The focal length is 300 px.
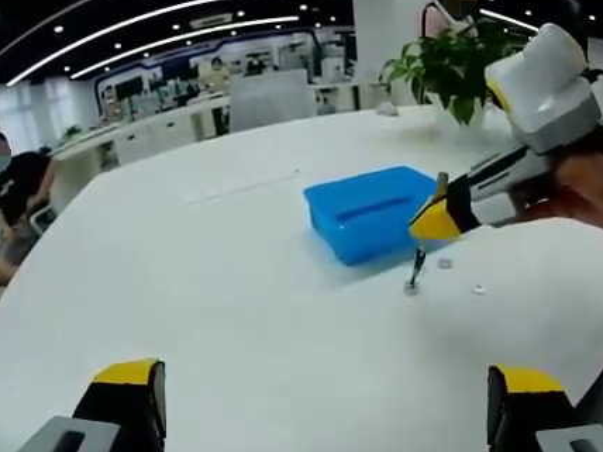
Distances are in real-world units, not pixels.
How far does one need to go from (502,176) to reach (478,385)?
0.16m

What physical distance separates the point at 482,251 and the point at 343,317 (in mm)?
195

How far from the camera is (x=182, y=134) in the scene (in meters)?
2.37

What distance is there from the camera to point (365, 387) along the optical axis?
8.05 inches

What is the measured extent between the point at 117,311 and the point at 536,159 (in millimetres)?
447

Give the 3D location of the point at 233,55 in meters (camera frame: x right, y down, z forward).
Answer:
(-1.273, -2.996, 4.556)

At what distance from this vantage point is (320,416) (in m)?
0.19

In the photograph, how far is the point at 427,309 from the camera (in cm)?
26.1

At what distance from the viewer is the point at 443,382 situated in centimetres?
19.1

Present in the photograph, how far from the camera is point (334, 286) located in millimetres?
311

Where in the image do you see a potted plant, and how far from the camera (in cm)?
(448, 69), 57.2 cm

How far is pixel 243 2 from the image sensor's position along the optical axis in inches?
149.23

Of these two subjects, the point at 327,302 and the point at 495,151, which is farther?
the point at 495,151

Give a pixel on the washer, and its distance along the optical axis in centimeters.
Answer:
(478,289), 26.6 centimeters

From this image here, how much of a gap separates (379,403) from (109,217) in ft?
2.11

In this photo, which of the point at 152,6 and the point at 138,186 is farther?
the point at 152,6

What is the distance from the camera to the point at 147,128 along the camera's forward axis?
88.57 inches

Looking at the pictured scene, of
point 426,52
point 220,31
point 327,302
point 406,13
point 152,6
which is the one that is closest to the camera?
point 327,302

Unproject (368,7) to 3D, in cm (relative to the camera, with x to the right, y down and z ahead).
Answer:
(67.0, -237.0, 252.7)

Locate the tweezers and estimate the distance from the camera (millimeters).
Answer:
[416, 271], 302 millimeters
